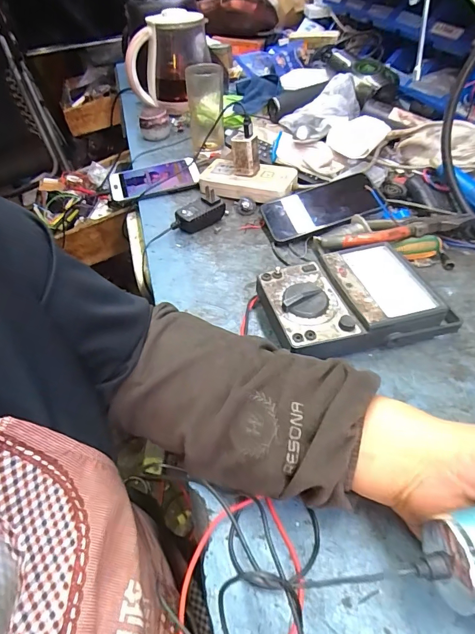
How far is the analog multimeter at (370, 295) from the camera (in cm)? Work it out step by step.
Opposite edges: (268, 322), (435, 291)
Actual size parallel to the image plane: about 18.4 cm
Size in pixels = sqrt((435 - 268)^2 + (322 - 291)^2) = 170 px
Focal length: about 400 px
Depth = focal length * actual size / size in pixels = 400 * 18.4 / 170 = 43.3 cm
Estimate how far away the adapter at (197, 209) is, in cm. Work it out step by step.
Opposite edges: (180, 230), (220, 198)
Actual size parallel to the image plane: about 7.6 cm
Size in pixels = sqrt((220 - 180)^2 + (230 - 198)^2) = 51 px
Depth = focal length * actual size / size in pixels = 400 * 7.6 / 51 = 59.6 cm
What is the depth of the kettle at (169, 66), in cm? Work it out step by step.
Opposite edges: (169, 8), (169, 114)
Actual size parallel to the image plane: about 24.3 cm
Size in pixels = 114 - 8 = 106 px
Depth = focal length * actual size / size in pixels = 400 * 24.3 / 106 = 91.7 cm
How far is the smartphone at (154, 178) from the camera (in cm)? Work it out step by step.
Opposite edges: (110, 190), (198, 171)
Actual size parallel to the image plane: about 15.6 cm
Size in pixels = sqrt((198 - 110)^2 + (190 - 171)^2) = 90 px
Depth = focal length * actual size / size in pixels = 400 * 15.6 / 90 = 69.3 cm
